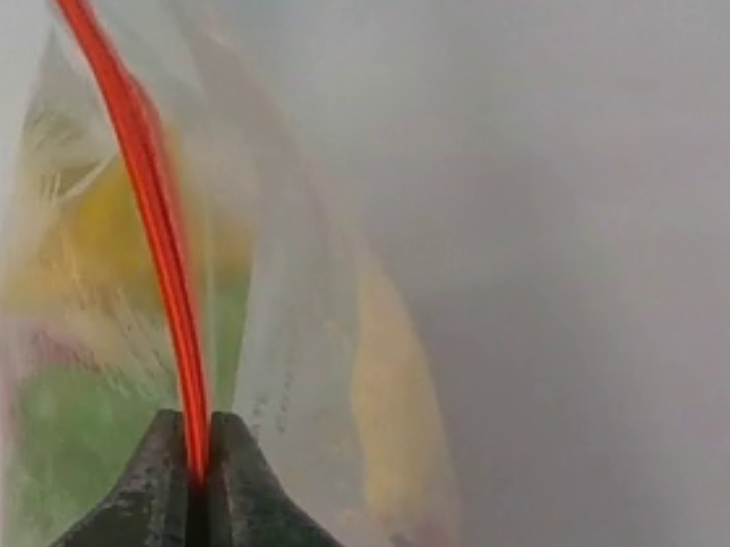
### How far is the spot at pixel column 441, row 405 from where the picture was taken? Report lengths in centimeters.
About 38.1 centimeters from the camera.

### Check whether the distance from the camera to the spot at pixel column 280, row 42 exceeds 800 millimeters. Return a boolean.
false

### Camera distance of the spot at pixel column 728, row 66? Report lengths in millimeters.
It's roughly 470 millimeters from the lens.

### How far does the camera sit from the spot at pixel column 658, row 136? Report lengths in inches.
17.6 inches, roughly.

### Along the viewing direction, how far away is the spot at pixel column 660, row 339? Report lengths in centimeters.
I'd say 40.9 centimeters.

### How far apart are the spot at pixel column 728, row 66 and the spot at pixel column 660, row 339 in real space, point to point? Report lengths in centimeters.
Around 13.7 centimeters.

